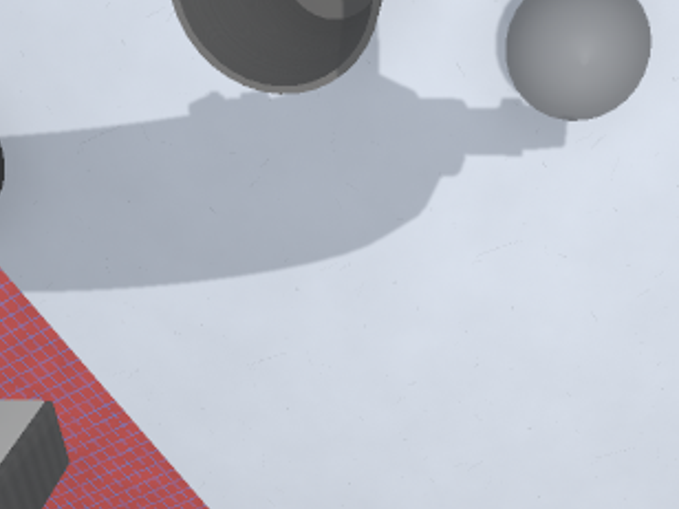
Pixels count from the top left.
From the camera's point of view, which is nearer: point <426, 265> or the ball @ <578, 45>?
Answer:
Looks like the ball @ <578, 45>.
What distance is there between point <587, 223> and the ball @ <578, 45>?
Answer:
I'd say 13 centimetres.
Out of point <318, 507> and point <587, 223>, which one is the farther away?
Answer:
Point <318, 507> is further away.
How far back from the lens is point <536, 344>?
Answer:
44 centimetres, roughly.
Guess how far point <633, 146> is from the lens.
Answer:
38 centimetres, roughly.
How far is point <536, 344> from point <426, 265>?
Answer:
I get 8 centimetres.
